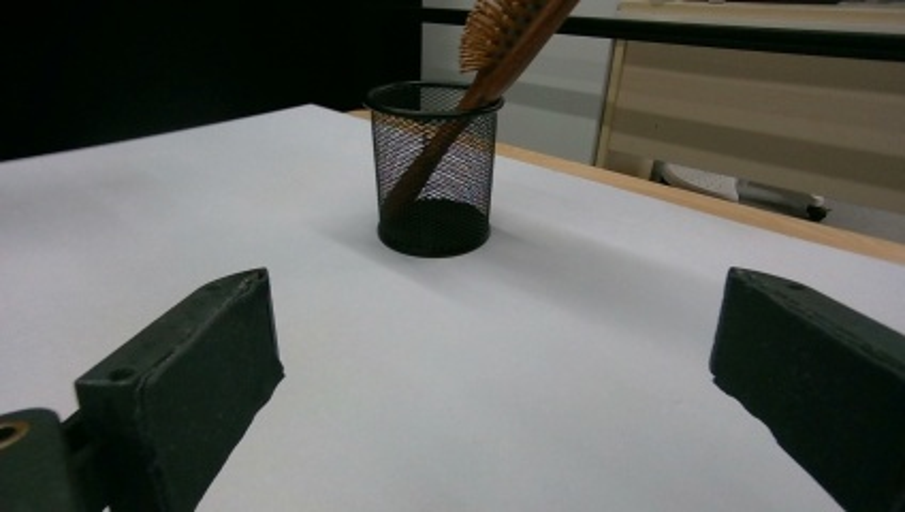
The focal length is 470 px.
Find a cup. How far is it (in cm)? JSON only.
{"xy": [434, 139], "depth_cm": 27.0}
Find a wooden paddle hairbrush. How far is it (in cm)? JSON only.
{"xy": [511, 26], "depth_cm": 24.6}
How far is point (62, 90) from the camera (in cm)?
110.0
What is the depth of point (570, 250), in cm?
32.4
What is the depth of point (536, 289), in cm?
28.2
